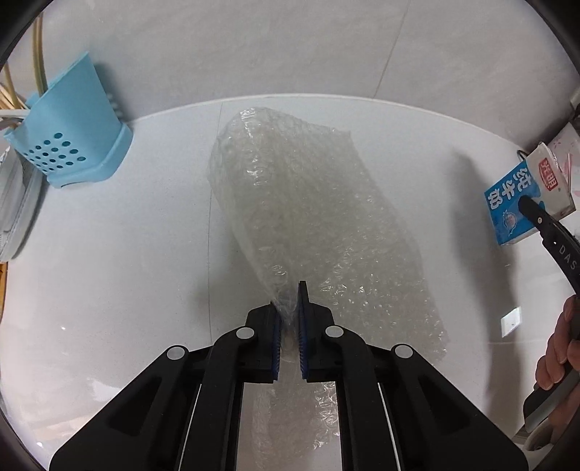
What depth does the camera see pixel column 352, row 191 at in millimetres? Pixel column 352, row 191 sits about 188 mm away.
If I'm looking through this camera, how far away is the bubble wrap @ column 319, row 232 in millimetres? I'd say 171 mm.
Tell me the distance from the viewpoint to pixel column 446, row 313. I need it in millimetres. The depth is 156 mm.
